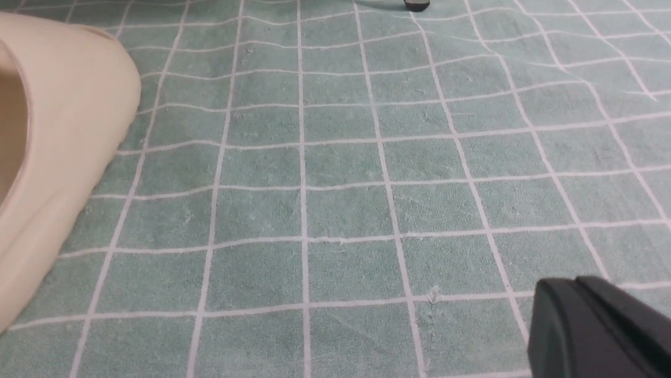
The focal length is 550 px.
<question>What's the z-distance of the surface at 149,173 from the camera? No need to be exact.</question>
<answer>Around 33 cm</answer>
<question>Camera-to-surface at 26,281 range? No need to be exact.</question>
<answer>Around 26 cm</answer>
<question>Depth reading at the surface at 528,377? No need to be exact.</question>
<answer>Around 23 cm</answer>
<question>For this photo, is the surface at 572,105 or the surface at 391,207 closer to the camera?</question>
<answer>The surface at 391,207</answer>
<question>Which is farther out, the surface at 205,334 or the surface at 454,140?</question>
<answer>The surface at 454,140</answer>
